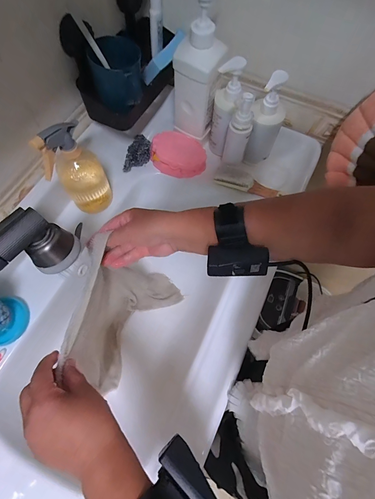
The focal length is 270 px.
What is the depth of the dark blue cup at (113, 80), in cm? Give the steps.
Edges: (117, 35), (117, 112)
Real size ~ 13.4 cm
Size in the image = 112 - 35 = 77 px
Depth = focal length * real size / size in the image = 270 * 13.4 / 77 = 47.0 cm
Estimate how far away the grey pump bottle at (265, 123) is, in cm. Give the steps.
Edges: (274, 71), (259, 162)
Real size ~ 18.3 cm
Size in the image = sqrt((274 - 259)**2 + (162 - 71)**2) = 92 px
Depth = focal length * real size / size in the image = 270 * 18.3 / 92 = 53.7 cm
